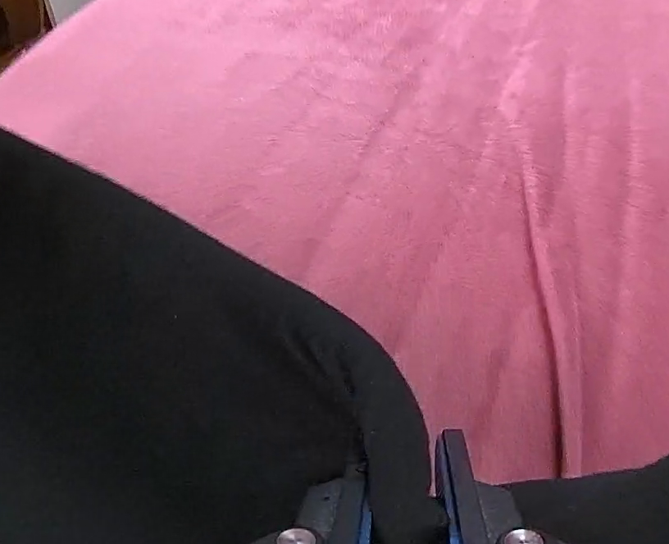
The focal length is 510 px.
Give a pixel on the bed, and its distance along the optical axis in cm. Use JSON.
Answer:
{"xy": [490, 107], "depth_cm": 30.5}

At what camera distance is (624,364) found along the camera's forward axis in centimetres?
20.4

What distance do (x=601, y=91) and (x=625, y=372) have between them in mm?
228

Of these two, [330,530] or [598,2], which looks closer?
[330,530]

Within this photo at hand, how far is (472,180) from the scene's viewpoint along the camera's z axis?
26.8cm

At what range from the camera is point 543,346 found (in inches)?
8.30

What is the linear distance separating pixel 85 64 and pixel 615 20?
0.483 m

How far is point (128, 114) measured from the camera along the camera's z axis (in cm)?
31.5

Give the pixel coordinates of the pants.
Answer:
(39, 354)

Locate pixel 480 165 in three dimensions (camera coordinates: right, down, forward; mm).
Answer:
(81, -61, 275)

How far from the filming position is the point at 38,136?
12.34 inches

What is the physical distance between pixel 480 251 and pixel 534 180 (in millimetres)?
65

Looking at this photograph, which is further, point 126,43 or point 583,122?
point 126,43

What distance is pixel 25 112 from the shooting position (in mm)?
334

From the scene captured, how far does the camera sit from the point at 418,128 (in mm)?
293

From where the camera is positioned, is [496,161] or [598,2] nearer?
[496,161]

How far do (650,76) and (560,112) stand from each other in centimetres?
12.9

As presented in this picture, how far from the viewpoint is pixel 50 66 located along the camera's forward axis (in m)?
0.372

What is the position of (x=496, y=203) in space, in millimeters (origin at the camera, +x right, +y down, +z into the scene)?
(85, -37, 258)
